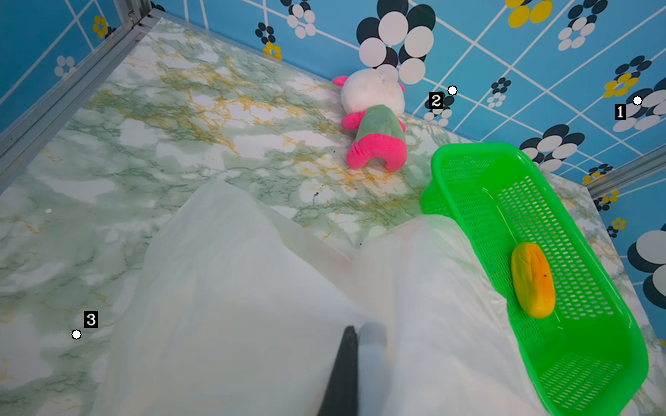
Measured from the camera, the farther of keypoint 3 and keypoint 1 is keypoint 1.
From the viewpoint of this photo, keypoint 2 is 526 millimetres away.
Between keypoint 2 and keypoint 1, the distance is 395 millimetres.
